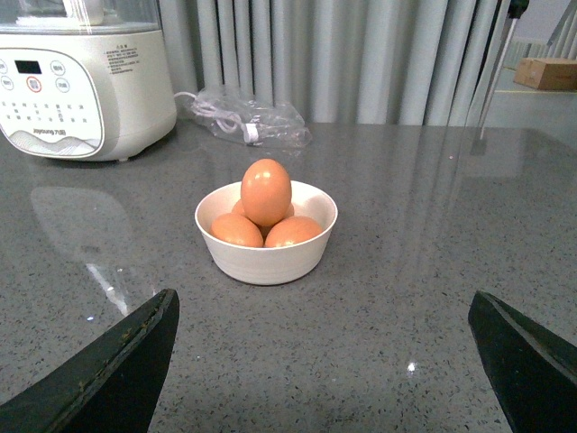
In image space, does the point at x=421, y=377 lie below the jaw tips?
yes
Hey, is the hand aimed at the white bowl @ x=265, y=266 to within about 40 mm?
no
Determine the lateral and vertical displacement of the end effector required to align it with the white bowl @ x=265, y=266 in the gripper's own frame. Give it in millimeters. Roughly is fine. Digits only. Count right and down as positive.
(-26, 97)
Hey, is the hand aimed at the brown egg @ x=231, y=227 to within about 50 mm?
no
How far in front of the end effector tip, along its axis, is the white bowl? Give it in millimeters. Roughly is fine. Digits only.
143
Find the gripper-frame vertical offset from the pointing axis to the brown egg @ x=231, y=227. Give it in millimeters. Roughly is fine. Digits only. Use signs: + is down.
80
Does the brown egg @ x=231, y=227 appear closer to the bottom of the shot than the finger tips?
no
